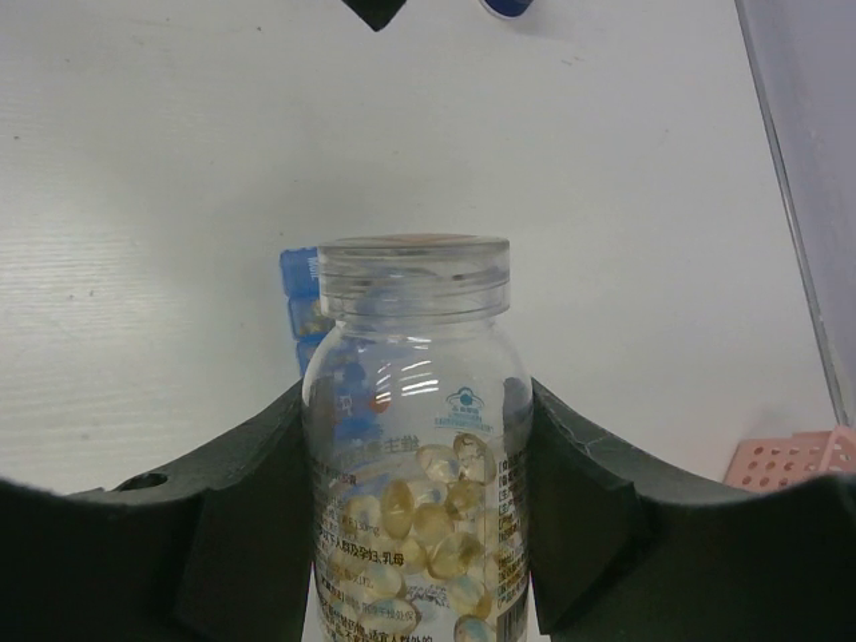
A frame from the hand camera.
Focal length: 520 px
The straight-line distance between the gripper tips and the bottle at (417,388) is 6 cm.
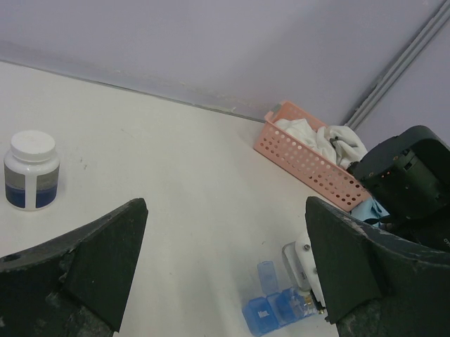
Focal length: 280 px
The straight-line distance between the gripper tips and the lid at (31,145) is 25 cm.
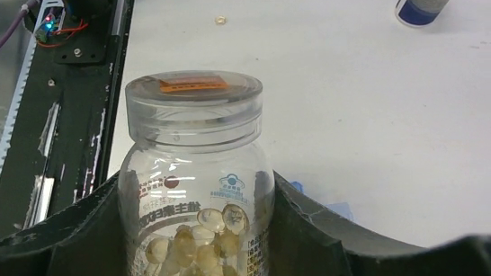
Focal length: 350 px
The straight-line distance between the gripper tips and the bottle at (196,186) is 6 cm.
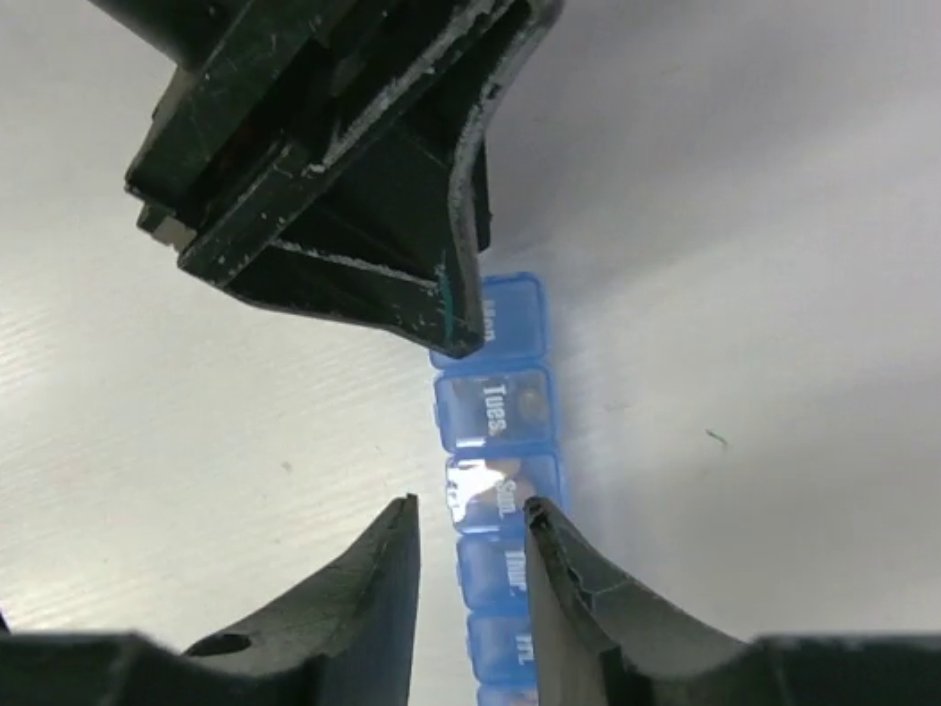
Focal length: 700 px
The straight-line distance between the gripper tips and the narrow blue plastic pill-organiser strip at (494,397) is 8 cm.
